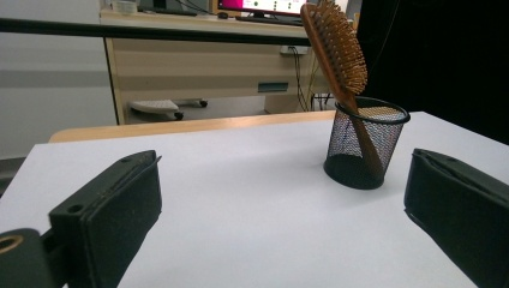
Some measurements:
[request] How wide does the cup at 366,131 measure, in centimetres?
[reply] approx. 7.4 centimetres
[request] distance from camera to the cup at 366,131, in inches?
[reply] approx. 11.8 inches
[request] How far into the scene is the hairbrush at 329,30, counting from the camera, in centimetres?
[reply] approx. 29.5 centimetres
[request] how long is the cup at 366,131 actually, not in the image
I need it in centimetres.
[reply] approx. 12.6 centimetres
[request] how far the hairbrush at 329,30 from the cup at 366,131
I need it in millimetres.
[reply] approx. 123 millimetres
